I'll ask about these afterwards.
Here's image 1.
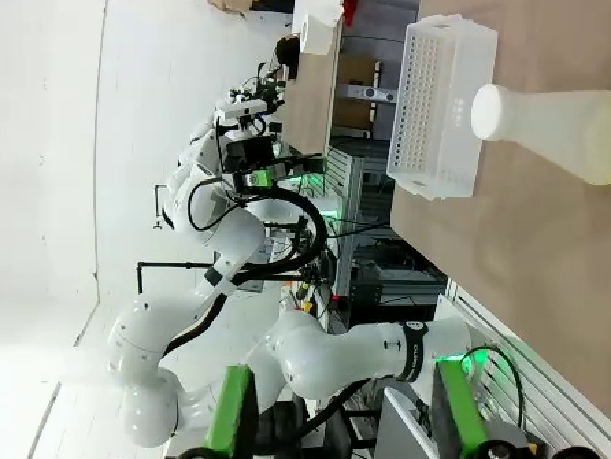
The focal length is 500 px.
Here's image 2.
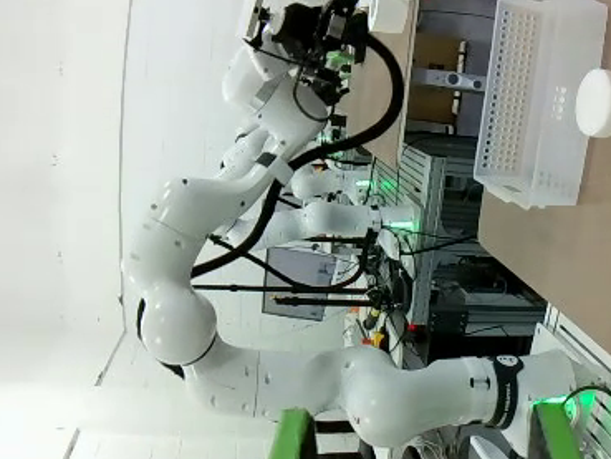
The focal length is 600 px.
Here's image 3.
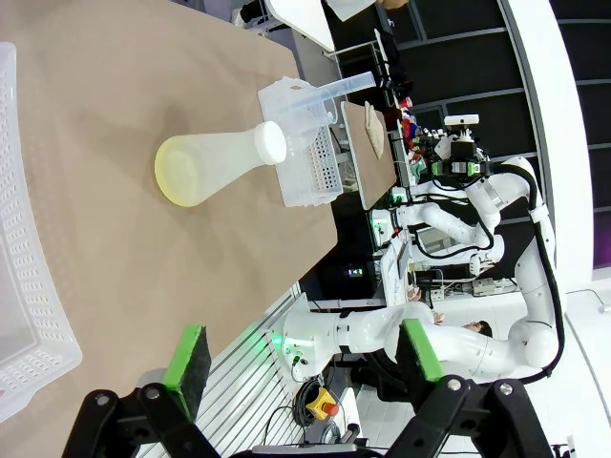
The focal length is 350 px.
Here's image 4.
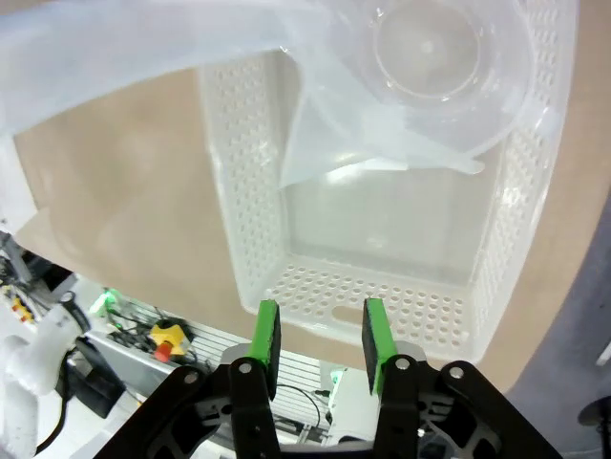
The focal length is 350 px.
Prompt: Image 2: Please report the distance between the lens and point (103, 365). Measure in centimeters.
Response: 482.1cm

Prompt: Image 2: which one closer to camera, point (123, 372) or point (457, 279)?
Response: Point (457, 279)

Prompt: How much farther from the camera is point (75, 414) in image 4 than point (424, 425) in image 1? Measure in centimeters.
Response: 118.8cm

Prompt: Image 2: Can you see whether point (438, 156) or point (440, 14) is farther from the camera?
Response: Point (440, 14)

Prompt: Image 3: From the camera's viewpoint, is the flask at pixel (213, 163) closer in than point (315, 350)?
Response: Yes

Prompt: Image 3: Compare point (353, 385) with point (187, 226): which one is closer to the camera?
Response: Point (187, 226)

